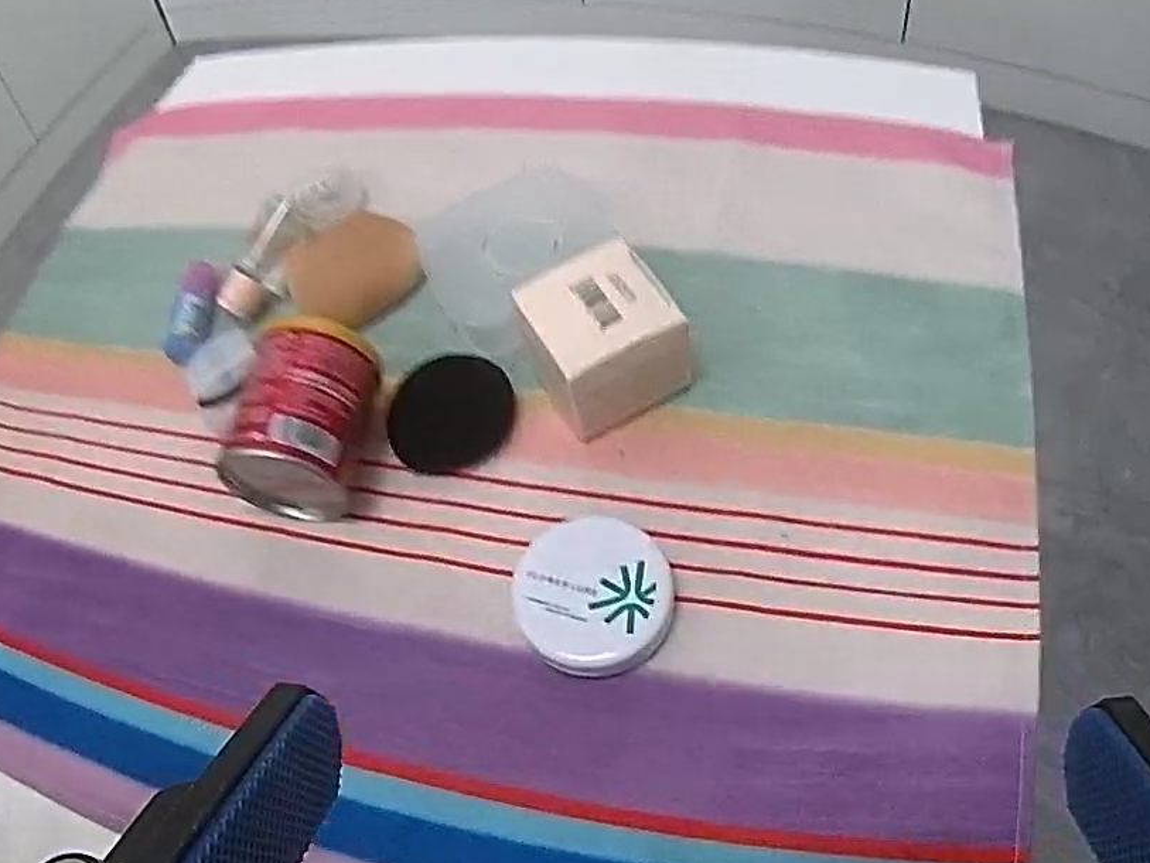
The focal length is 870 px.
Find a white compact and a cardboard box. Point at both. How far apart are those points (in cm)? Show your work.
White compact: pixel (594, 593), depth: about 29.1 cm
Cardboard box: pixel (610, 344), depth: about 31.0 cm
Gap in the image plane: about 8.6 cm
Depth gap = 31.0 - 29.1 = 1.9 cm
Distance = sqrt(gap in the image plane^2 + depth gap^2) = sqrt(8.6^2 + 1.9^2) = 8.8 cm
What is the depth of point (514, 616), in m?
0.30
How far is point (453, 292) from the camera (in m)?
0.35
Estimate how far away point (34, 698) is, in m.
0.28
